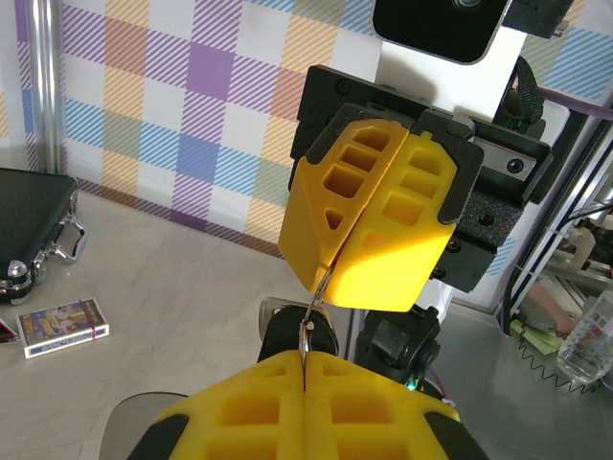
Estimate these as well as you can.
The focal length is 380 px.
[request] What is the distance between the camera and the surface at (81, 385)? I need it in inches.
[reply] 16.2 in.
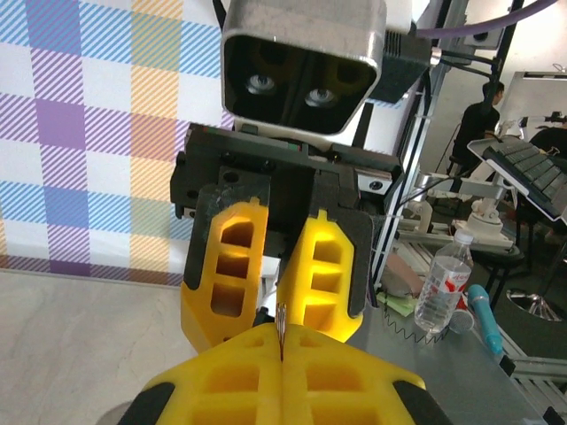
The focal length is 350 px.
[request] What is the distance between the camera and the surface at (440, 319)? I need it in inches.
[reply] 28.3 in.
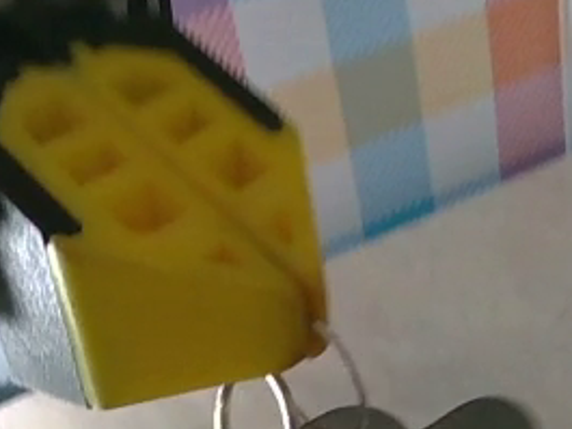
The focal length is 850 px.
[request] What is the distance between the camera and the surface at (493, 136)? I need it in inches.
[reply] 37.7 in.
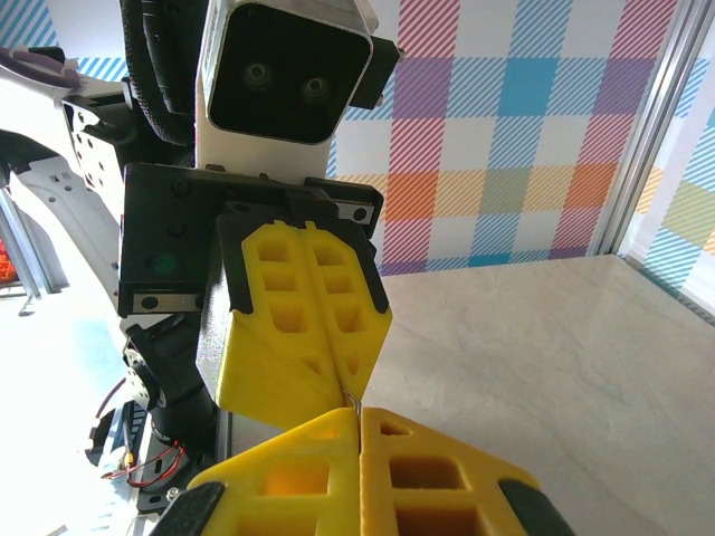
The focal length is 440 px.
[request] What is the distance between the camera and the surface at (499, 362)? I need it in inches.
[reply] 22.9 in.
